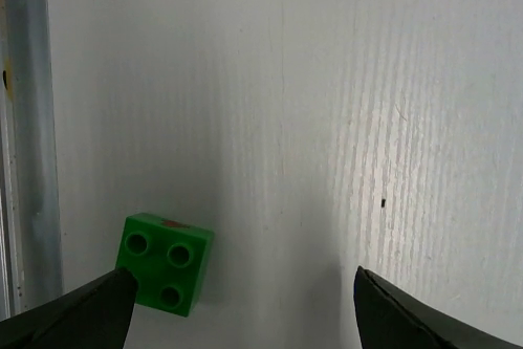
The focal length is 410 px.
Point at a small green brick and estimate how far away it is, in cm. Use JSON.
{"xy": [162, 252], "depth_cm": 15.0}
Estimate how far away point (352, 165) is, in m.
0.163
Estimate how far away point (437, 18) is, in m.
0.154
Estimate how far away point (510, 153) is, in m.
0.160
